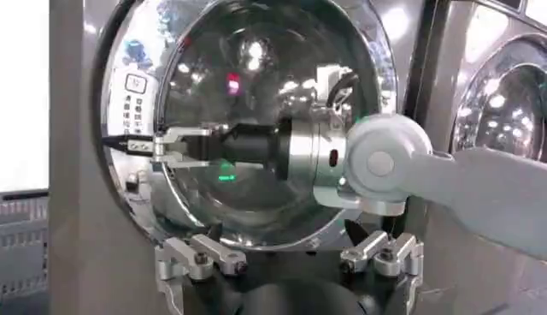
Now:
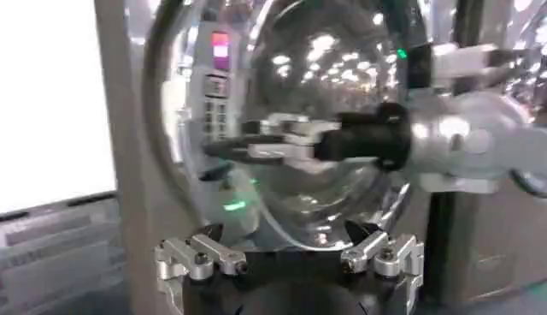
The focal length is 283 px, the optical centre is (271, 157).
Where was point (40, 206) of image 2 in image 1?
out of view
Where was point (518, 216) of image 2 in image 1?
[459, 253]
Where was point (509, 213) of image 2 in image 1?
[452, 249]
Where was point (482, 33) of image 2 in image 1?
[436, 79]
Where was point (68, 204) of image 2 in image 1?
[5, 197]
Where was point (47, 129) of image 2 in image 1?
out of view
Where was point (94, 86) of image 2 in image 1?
hidden
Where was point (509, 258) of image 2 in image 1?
[449, 293]
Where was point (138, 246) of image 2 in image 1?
[66, 248]
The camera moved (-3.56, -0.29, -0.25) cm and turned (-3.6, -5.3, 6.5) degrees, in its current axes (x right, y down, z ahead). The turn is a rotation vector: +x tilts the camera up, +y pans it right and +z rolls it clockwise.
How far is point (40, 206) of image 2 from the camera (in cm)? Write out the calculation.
Same point in image 1: out of view, so can't triangulate
Depth by eye ≈ 96.0 cm
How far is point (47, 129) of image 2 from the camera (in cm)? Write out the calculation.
Same point in image 1: out of view, so can't triangulate
Depth by eye ≈ 93.4 cm
